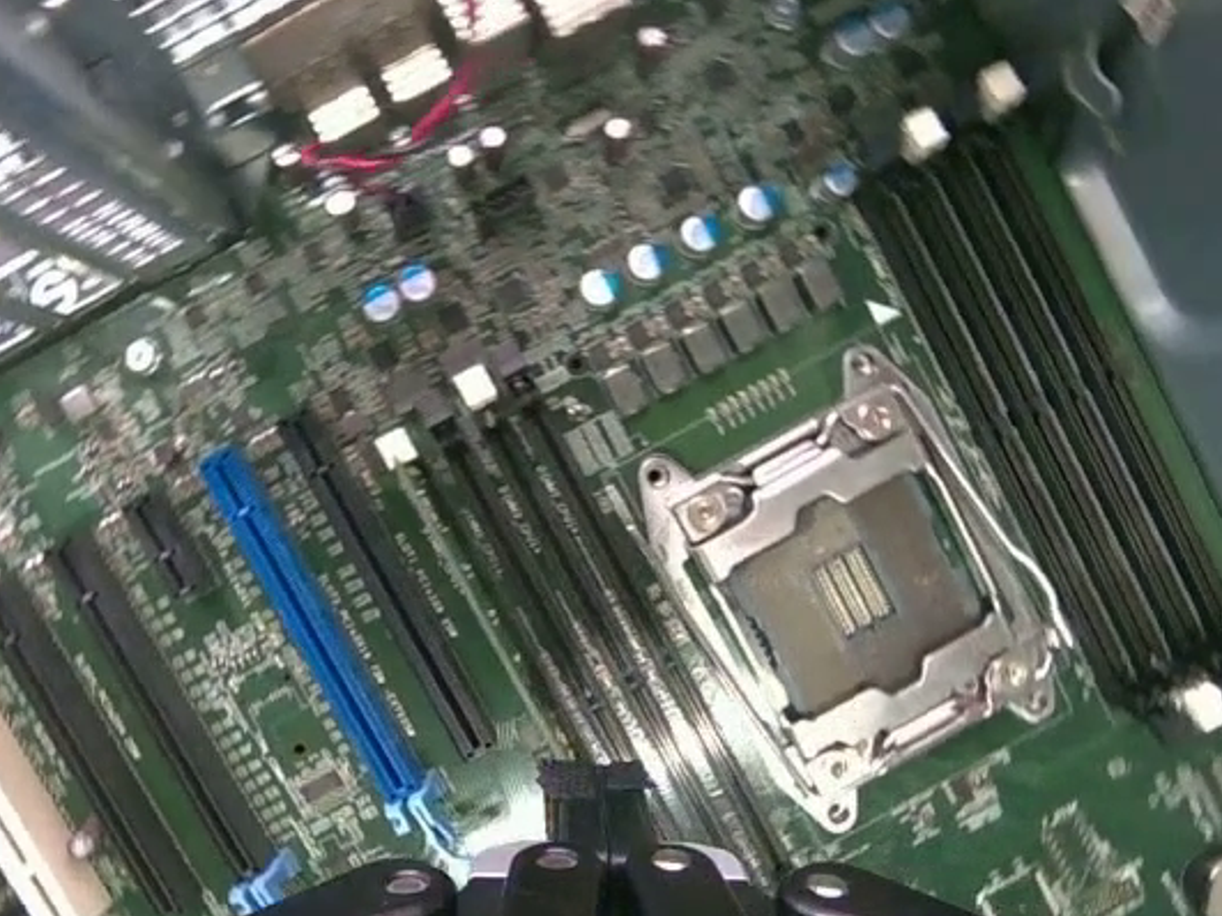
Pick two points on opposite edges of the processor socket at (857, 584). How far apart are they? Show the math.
True size ≈ 8.3 cm
Edge pixels: (775, 438), (944, 737)
Size in pixels = √((944 − 775)² + (737 − 438)²) = 343 px
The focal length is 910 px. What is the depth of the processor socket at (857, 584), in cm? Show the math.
Depth = focal length × true size / size in pixels = 910 × 8.3 / 343 = 22.0 cm
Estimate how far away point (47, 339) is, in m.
0.208
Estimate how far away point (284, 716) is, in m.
0.217
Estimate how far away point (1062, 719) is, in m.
0.223
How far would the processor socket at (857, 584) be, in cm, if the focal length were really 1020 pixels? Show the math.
Depth = focal length × true size / size in pixels = 1020 × 8.3 / 343 = 24.7 cm
